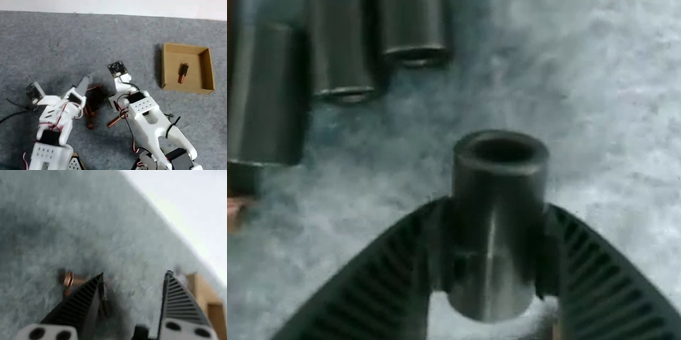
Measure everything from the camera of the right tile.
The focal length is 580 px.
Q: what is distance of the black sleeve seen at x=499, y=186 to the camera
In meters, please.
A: Roughly 0.110 meters from the viewpoint.
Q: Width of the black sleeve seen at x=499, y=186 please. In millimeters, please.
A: I'd say 20 millimeters.
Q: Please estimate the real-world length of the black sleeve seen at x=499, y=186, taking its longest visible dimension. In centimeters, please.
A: around 3.8 centimeters
